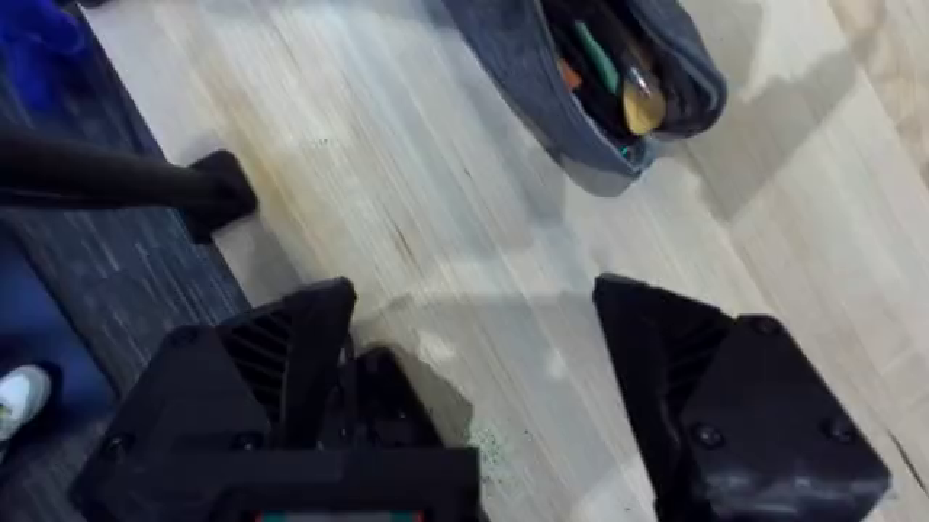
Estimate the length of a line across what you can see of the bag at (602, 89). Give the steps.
Real span ≈ 13.8 cm
Opposite edges: (501, 89), (725, 89)
Apparent span = 725 − 501 = 224 px
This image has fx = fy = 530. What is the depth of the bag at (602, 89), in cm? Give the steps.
Distance = focal length × real span ÷ apparent span = 530 × 13.8 ÷ 224 = 32.7 cm
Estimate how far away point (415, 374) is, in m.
0.37
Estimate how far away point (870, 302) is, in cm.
36.9
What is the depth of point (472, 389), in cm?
37.0
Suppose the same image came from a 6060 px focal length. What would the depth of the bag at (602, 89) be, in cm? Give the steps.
Distance = focal length × real span ÷ apparent span = 6060 × 13.8 ÷ 224 = 373.3 cm
